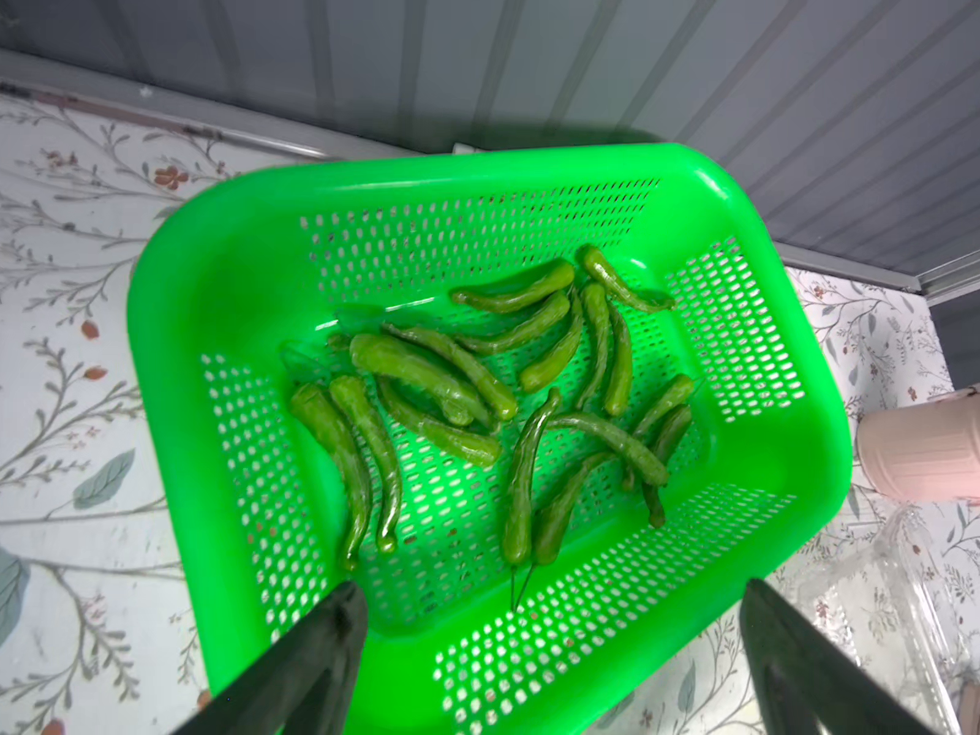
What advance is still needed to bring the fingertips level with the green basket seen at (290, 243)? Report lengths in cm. 14.7
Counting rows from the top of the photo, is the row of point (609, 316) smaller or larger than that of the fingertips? smaller
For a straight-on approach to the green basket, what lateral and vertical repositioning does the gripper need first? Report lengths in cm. left 12.8; up 4.7
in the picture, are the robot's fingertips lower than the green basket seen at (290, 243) yes
